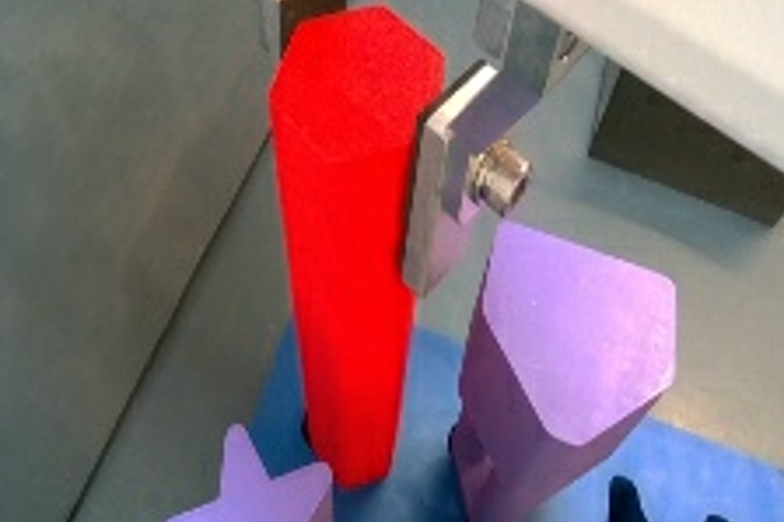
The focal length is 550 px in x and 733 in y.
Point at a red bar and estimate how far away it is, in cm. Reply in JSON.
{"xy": [351, 92], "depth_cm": 12.0}
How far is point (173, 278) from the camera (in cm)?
32.8
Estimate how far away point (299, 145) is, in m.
0.119
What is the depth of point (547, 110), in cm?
39.4
